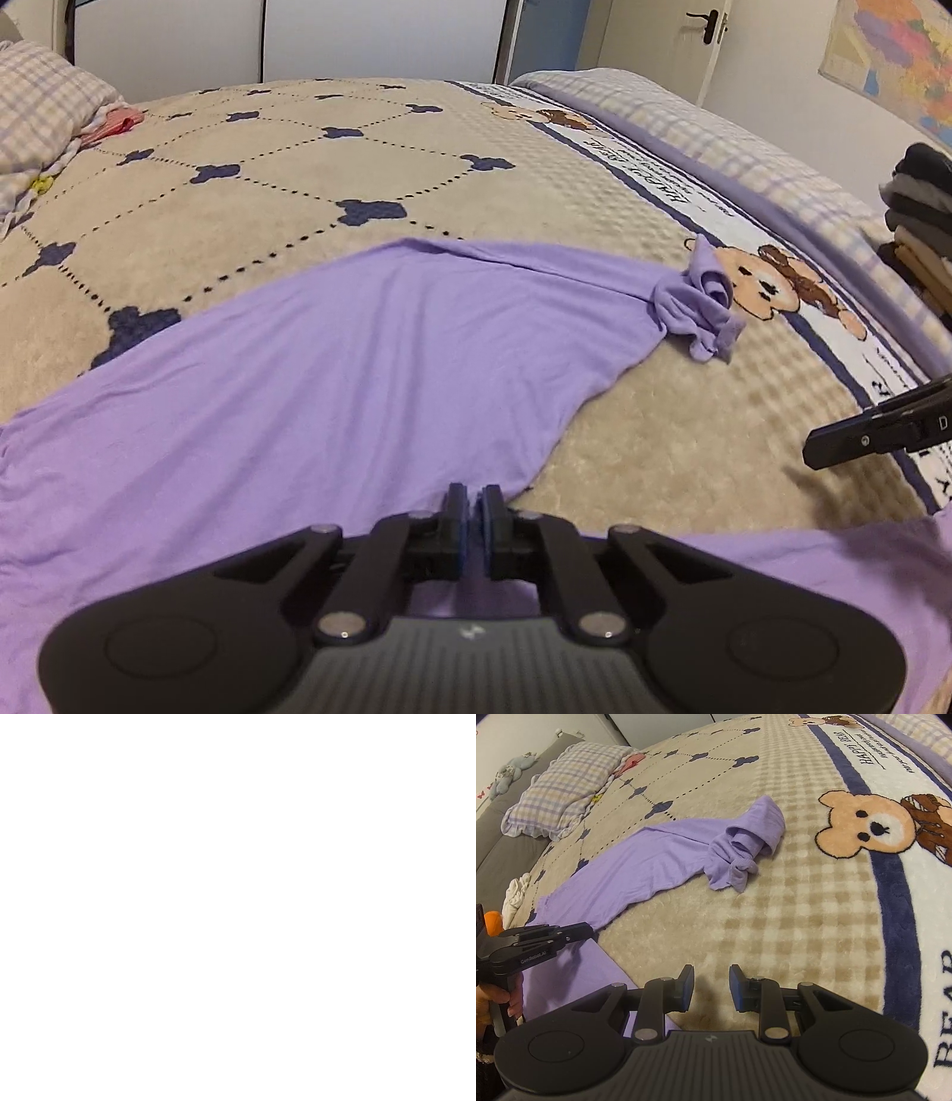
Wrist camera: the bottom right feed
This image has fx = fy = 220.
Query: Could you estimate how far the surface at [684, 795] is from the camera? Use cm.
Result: It's roughly 38.8 cm from the lens.
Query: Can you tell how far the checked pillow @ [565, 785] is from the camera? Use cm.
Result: Its depth is about 66.0 cm.
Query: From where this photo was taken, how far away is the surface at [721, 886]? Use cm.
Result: The camera is 22.0 cm from the surface at [721, 886].
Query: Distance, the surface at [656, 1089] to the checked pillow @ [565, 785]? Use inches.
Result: 41.1 in
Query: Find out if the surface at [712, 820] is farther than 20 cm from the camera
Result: Yes
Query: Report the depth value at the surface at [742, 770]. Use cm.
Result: Estimated at 36.3 cm.
